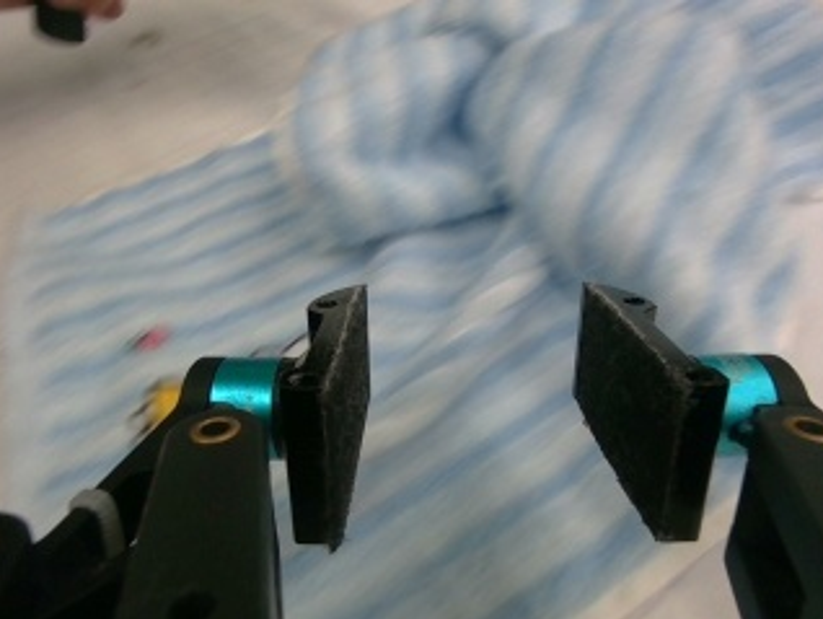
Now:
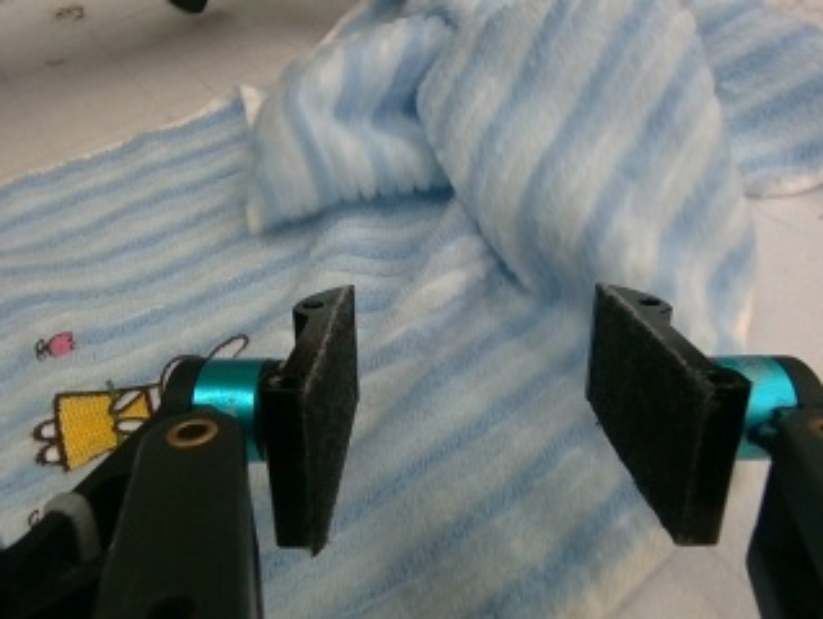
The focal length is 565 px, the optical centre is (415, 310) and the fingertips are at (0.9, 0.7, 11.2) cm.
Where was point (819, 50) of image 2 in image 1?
out of view
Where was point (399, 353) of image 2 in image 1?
[455, 353]
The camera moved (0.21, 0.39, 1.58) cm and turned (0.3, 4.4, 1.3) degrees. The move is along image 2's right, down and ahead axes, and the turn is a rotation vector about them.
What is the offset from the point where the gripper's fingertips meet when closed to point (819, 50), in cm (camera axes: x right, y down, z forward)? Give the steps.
Match in image 1: out of view, so can't triangulate
Estimated depth ~ 21.6 cm
Right of the camera ~ 15.6 cm
Down from the camera ~ -10.0 cm
From the fingertips = (right, down, depth) - fingertips = (15.6, -10.0, 21.6) - (0.9, 0.7, 11.2) = (14.7, -10.7, 10.4) cm
Would closing now pinch that exact spot? no
